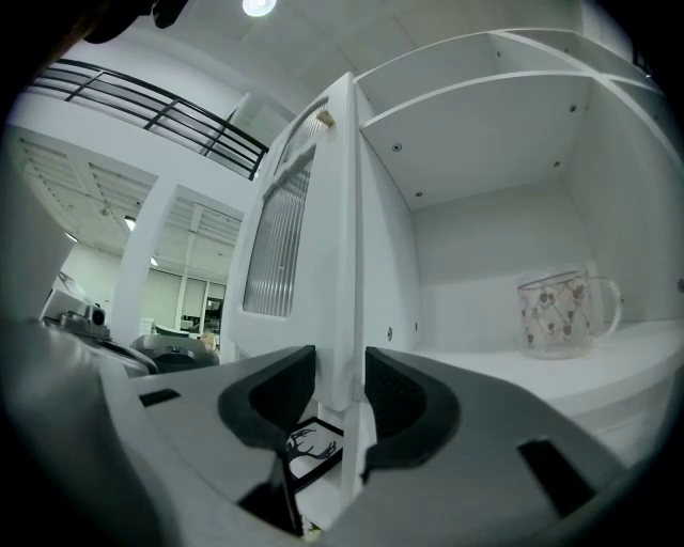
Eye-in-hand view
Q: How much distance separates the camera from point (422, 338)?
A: 11.2 in
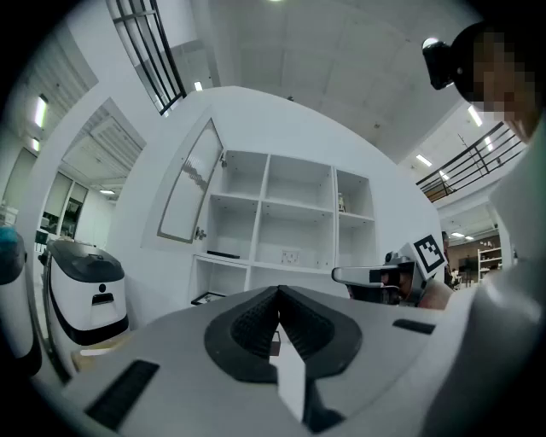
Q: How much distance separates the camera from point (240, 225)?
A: 32.8 in
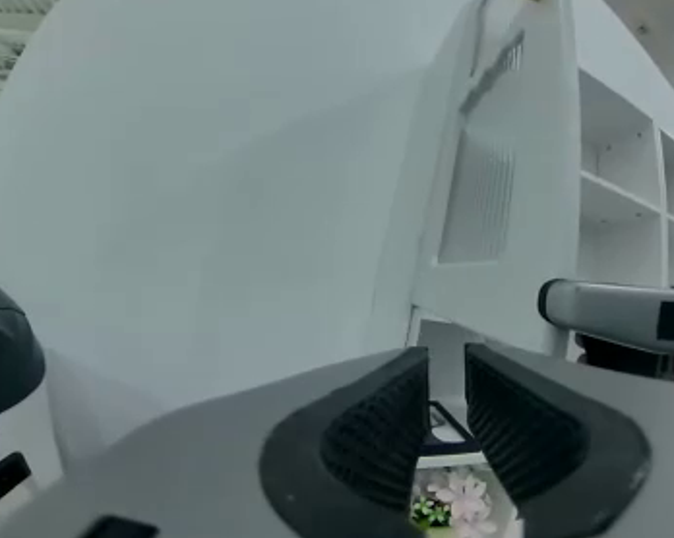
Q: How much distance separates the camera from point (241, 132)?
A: 25.2 in
